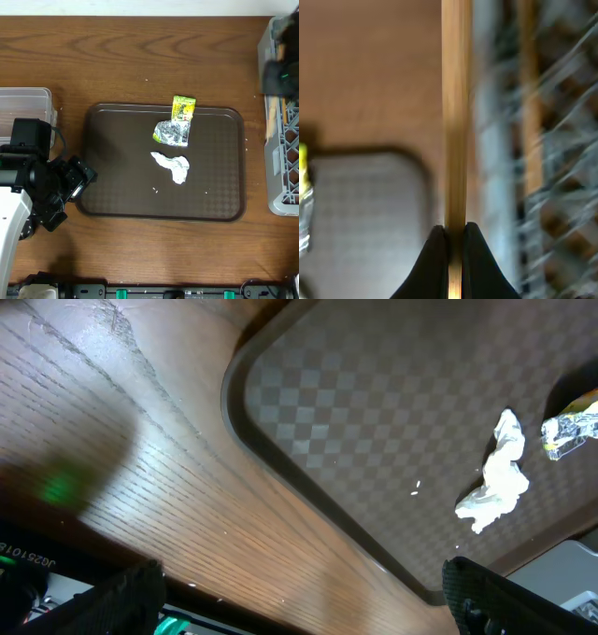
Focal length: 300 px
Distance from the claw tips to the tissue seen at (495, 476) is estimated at 25.2 centimetres.
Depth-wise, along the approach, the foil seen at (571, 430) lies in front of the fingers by 18.8 centimetres.
